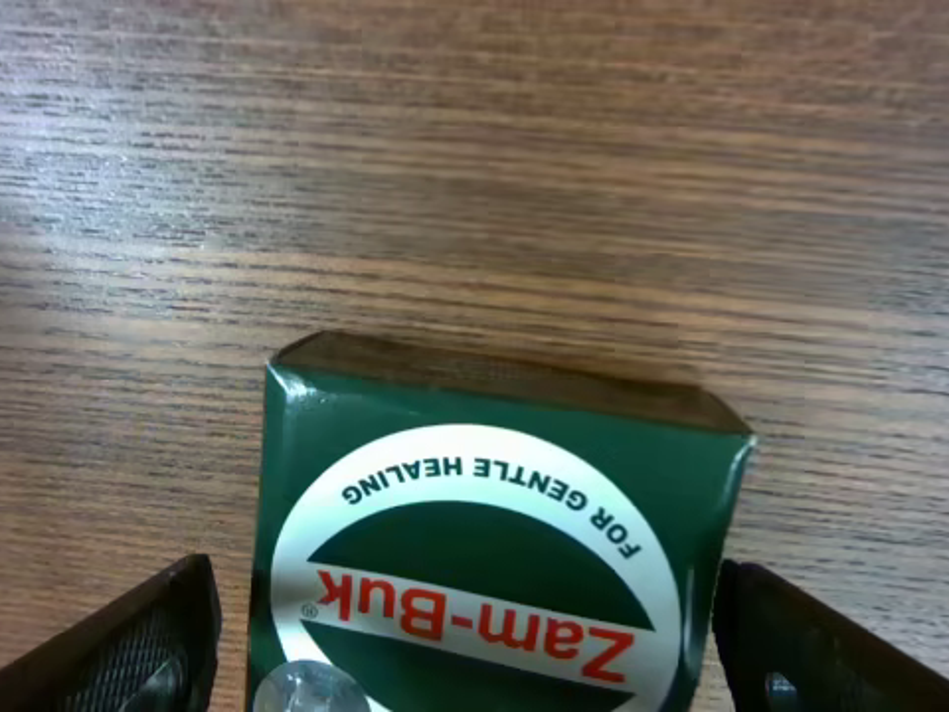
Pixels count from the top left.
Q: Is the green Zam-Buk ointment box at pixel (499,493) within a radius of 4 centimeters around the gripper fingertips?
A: Yep
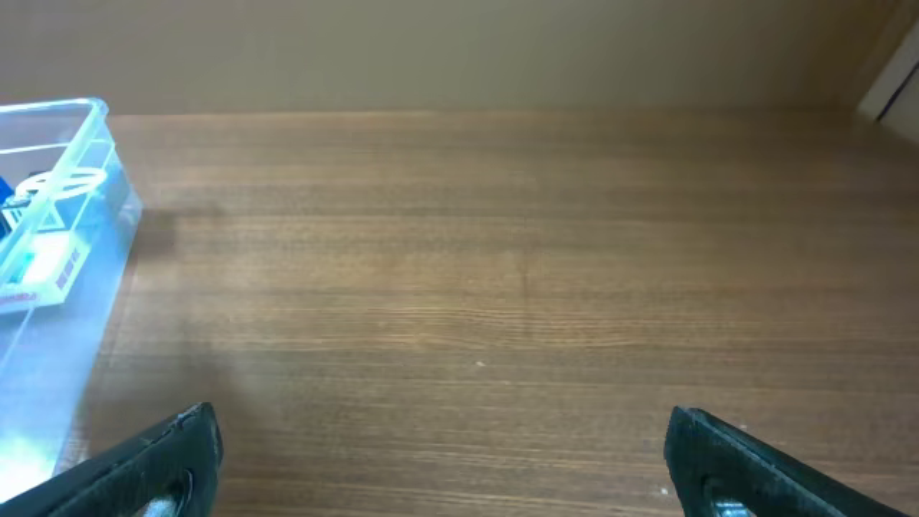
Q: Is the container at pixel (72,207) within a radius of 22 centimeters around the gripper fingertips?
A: Nope
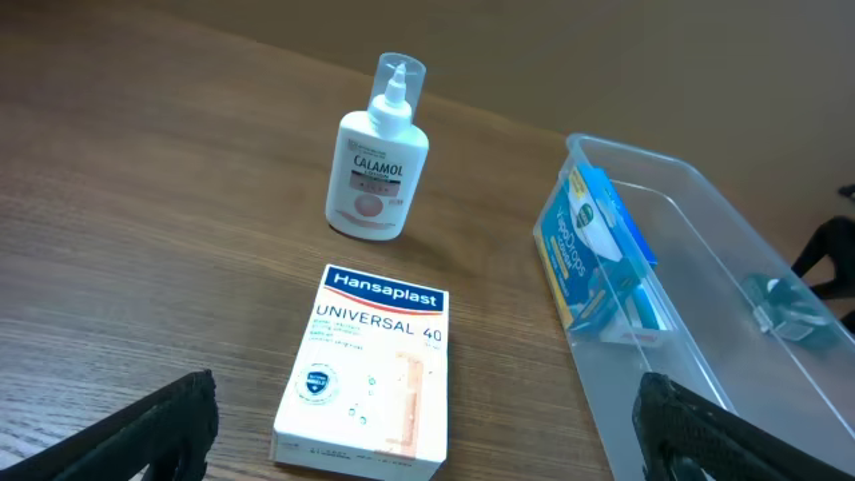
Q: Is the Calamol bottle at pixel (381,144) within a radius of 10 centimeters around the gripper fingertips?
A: Nope
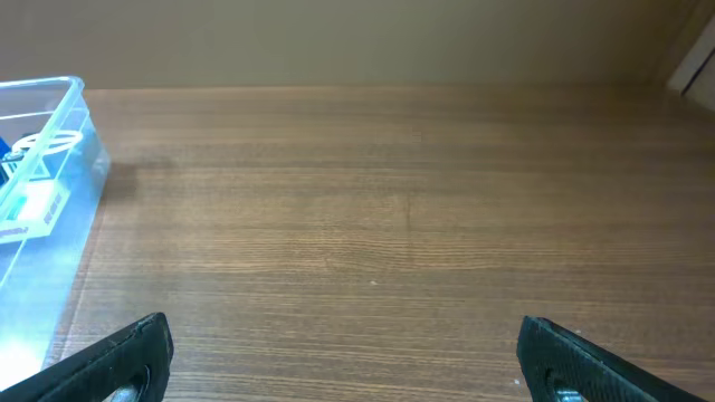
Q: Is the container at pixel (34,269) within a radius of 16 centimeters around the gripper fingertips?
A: Nope
